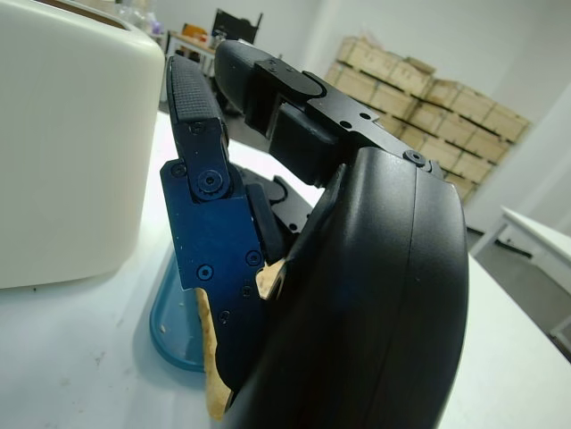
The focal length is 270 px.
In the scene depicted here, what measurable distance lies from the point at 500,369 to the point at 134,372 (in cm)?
38.1

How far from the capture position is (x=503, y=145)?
262.4 centimetres

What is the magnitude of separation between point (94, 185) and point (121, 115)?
1.79 inches

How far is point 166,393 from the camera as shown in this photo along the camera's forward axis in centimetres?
15.5

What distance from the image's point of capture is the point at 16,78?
0.11m

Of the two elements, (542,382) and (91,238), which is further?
(542,382)

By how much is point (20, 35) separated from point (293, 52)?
10.456 feet

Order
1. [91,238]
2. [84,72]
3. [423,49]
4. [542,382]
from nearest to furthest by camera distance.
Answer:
[84,72]
[91,238]
[542,382]
[423,49]

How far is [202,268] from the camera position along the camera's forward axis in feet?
0.24

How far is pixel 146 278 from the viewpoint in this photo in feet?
0.71

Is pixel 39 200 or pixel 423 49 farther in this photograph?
pixel 423 49

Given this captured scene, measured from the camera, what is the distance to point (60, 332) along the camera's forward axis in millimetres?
161

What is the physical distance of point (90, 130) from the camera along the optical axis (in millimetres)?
137

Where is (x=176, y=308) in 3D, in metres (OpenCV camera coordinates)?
(-0.075, 0.072, 0.199)

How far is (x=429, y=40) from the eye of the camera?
2.62m

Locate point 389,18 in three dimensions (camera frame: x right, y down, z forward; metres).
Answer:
(1.066, -1.840, 2.552)

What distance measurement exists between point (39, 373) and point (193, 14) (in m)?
3.34

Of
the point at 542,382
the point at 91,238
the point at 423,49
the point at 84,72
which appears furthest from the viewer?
the point at 423,49

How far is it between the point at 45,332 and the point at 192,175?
164mm

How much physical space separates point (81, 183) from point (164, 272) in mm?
104

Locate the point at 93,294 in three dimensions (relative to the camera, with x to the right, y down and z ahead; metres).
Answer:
(-0.130, 0.059, 0.189)

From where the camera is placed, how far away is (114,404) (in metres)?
0.14

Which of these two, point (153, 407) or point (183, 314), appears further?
point (183, 314)
